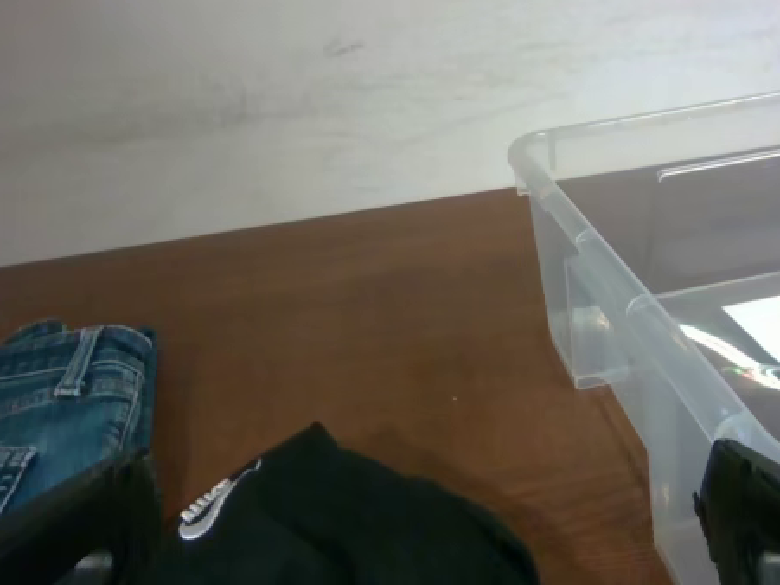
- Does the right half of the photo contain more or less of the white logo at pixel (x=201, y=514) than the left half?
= less
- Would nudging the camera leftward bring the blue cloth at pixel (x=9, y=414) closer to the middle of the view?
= yes
